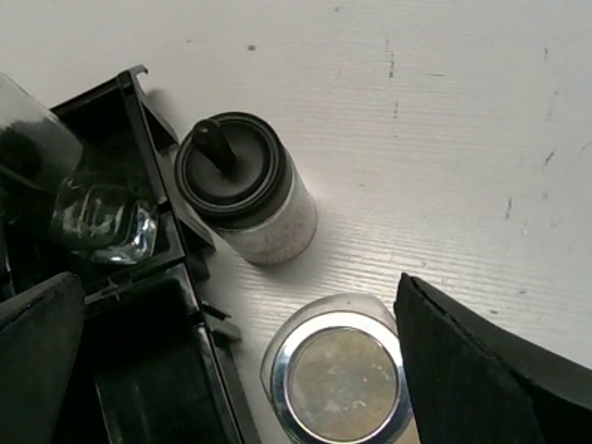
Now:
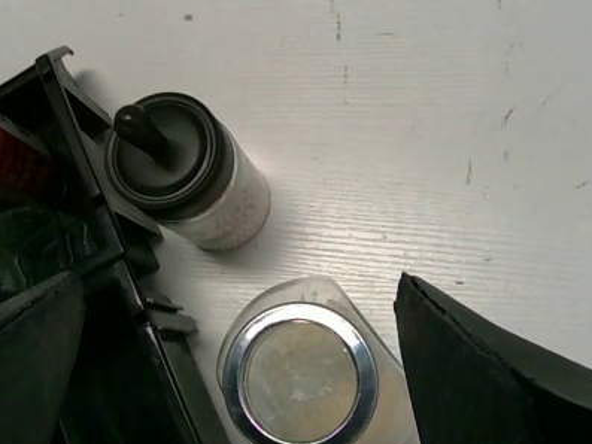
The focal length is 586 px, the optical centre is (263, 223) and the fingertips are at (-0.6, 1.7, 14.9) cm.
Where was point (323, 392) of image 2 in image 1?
[363, 396]
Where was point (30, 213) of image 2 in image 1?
[98, 215]
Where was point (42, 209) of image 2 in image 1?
[110, 212]
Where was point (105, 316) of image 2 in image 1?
[160, 315]
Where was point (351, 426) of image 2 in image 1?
[388, 430]
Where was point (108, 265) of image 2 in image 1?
[168, 267]
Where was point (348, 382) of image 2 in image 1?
[388, 387]
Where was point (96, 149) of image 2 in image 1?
[164, 160]
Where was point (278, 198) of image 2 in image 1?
[324, 220]
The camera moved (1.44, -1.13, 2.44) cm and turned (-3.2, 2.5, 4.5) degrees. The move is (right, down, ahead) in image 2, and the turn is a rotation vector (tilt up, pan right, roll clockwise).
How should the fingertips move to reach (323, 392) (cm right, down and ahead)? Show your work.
Match in image 1: (363, 396)
Lens distortion: small
Without the rotation = (363, 396) rotated by (3.2, -2.5, -4.5) degrees = (347, 353)
Parallax in y = 353 − 392 = -39 px
Pixels from centre = 353 − 223 = 130 px
Depth = (focal length × move down − pixels from centre × move ahead) / parallax = (586 × (-1.13) − 130 × 2.44) / (-39) = (-662.18 − 317.2) / (-39) = -979.38 / (-39) = 25.1 cm
Right of the camera = (x − centre x) × depth / focal length = (323 − 263) × 25.1 / 586 = 2.6 cm
Down from the camera = (y − centre y) × depth / focal length = (392 − 223) × 25.1 / 586 = 7.2 cm
From the fingertips = (right, down, depth) − fingertips = (2.6, 7.2, 25.1) − (-0.6, 1.7, 14.9) = (3.2, 5.5, 10.2) cm
Between the fingers? no
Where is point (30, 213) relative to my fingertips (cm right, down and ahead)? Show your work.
Match in image 1: (98, 215)
Lens distortion: small
Without the rotation = (98, 215) rotated by (3.2, -2.5, -4.5) degrees = (68, 196)
Parallax in x = 68 − 30 = 38 px
Pixels from centre = 68 − 263 = -195 px
Depth = (focal length × move right − pixels from centre × move ahead) / parallax = (586 × 1.44 − (-195) × 2.44) / 38 = (843.84 − (-475.8)) / 38 = 1319.64 / 38 = 34.7 cm
Right of the camera = (x − centre x) × depth / focal length = (30 − 263) × 34.7 / 586 = -13.8 cm
Down from the camera = (y − centre y) × depth / focal length = (213 − 223) × 34.7 / 586 = -0.6 cm
From the fingertips = (right, down, depth) − fingertips = (-13.8, -0.6, 34.7) − (-0.6, 1.7, 14.9) = (-13.2, -2.3, 19.8) cm
Between the fingers? no
